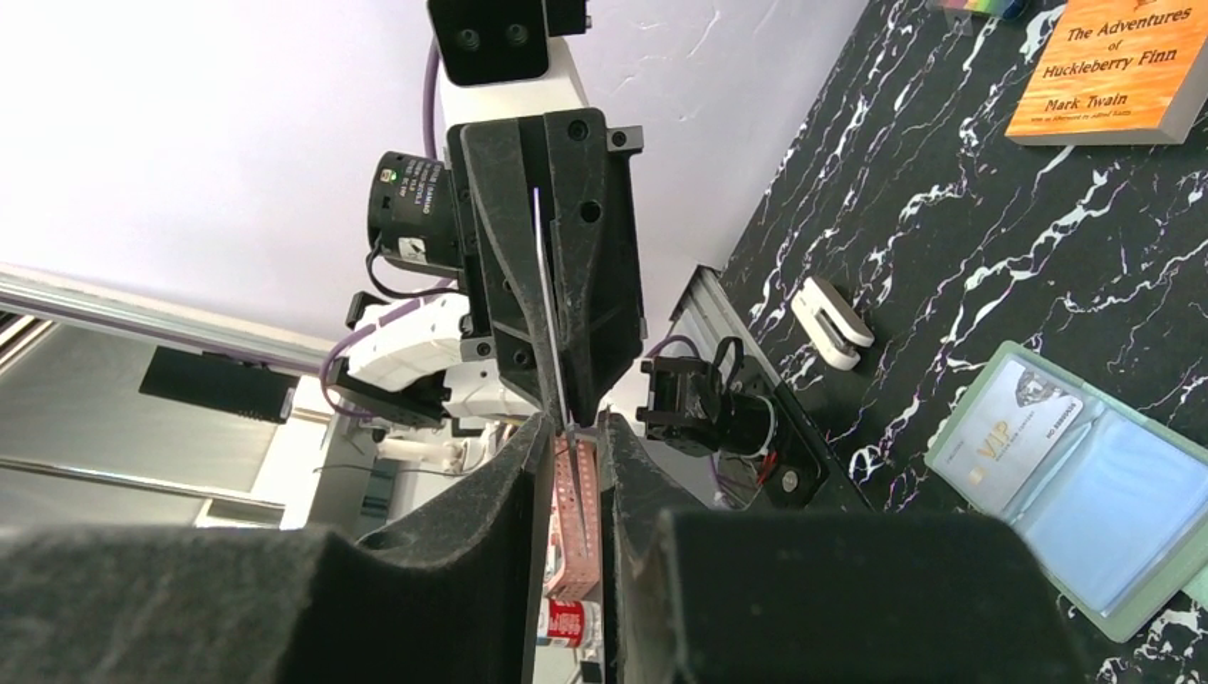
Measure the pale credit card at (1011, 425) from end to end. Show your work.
Real span ≈ 9.3 cm
Opposite edges: (959, 491), (1050, 376)
Apparent span = √((1050 − 959)² + (491 − 376)²) = 147 px
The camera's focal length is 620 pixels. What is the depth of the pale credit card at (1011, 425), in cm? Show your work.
Depth = focal length × real span ÷ apparent span = 620 × 9.3 ÷ 147 = 39.2 cm
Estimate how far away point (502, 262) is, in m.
0.21
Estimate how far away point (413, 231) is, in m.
0.31
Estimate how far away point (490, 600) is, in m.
0.07
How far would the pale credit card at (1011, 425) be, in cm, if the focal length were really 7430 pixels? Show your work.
Depth = focal length × real span ÷ apparent span = 7430 × 9.3 ÷ 147 = 470.1 cm
